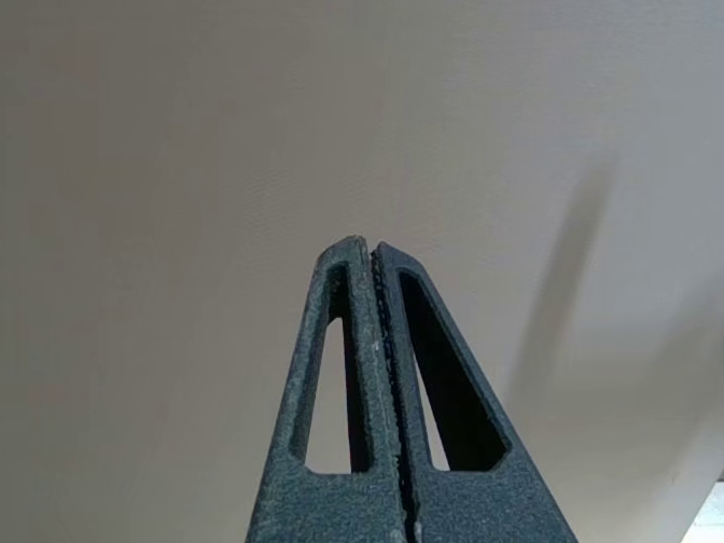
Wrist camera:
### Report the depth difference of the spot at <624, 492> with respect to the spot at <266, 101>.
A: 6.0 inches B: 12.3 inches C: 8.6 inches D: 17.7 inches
B

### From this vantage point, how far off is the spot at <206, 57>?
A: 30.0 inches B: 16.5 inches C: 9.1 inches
B

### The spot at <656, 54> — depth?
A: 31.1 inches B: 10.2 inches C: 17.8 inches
C

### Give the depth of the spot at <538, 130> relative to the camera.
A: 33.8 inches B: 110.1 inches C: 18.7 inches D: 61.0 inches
C

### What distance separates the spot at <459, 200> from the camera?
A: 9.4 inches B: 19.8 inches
B

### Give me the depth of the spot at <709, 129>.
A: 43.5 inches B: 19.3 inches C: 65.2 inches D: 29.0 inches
B

